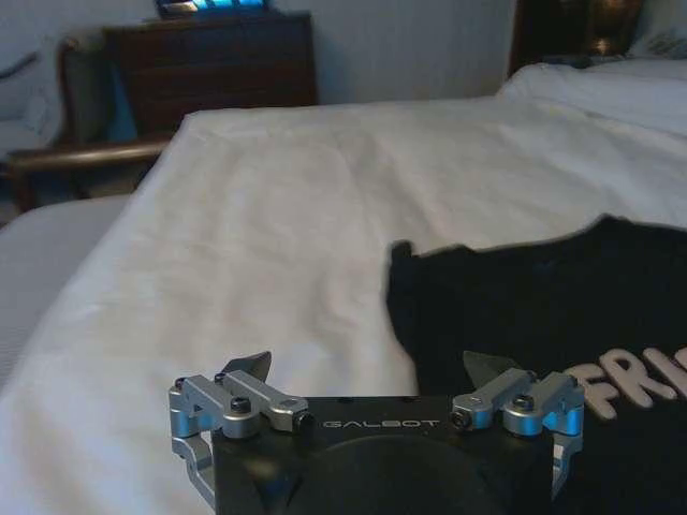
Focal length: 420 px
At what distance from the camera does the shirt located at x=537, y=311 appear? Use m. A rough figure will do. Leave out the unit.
0.41

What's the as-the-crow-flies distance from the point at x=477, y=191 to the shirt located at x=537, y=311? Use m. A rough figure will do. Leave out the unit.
0.30

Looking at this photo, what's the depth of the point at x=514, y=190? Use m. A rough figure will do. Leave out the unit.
0.66

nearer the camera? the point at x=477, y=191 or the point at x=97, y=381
point at x=97, y=381

